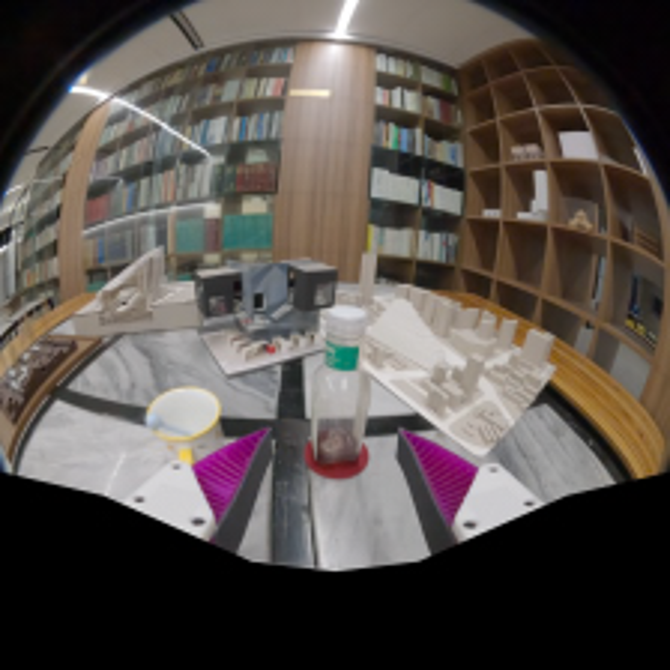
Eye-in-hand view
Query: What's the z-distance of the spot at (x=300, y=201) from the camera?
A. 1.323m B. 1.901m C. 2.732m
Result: B.
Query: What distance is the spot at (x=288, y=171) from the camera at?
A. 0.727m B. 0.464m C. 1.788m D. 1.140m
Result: C.
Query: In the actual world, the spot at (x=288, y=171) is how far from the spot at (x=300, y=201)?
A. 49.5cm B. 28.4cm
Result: B.
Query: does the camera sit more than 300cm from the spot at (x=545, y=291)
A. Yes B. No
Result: B.
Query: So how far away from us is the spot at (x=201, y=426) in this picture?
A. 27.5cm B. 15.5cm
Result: A.
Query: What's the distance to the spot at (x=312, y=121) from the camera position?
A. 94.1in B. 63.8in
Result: B.
